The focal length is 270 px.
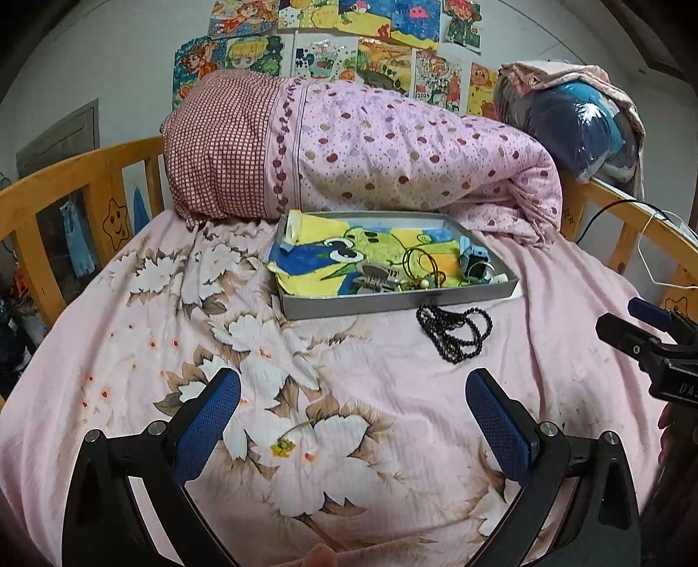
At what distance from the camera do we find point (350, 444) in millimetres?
180

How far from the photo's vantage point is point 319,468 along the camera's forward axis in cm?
16.3

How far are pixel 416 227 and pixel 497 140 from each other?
10.55 inches

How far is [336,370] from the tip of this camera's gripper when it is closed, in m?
0.119

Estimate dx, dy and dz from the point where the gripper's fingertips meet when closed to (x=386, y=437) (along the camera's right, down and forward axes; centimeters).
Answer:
(2.8, 7.5, 5.2)

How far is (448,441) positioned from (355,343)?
134 mm

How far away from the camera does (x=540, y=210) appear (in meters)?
0.488

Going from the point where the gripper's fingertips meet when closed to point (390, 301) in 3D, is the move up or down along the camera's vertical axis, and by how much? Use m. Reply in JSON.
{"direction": "up", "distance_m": 0.026}

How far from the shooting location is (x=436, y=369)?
0.253 meters

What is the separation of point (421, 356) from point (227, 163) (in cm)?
45.5

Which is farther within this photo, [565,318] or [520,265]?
[520,265]

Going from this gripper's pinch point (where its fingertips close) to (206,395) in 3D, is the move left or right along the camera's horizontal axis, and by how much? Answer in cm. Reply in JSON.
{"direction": "left", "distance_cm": 5.1}

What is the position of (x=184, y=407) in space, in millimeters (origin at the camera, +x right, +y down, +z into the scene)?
(-56, 39, 72)

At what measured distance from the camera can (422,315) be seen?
32.3cm

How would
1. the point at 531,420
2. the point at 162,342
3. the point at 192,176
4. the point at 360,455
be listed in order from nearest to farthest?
the point at 531,420 → the point at 360,455 → the point at 162,342 → the point at 192,176

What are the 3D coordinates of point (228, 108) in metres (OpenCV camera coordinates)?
(-0.251, -0.382, 0.411)

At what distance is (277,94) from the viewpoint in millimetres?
440

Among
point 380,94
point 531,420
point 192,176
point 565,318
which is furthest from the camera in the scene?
point 380,94

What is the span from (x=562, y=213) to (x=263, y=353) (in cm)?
81.4

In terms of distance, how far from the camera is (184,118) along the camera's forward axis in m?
0.400

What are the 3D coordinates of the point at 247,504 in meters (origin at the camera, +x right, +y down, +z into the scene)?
(-0.070, 0.144, 0.131)

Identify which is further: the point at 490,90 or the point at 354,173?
the point at 490,90

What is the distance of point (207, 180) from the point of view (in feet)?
1.413

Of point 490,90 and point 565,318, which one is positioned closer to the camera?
point 565,318

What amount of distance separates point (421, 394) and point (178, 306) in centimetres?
27.9

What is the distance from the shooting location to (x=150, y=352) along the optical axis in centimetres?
21.9

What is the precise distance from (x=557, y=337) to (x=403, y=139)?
43.0cm
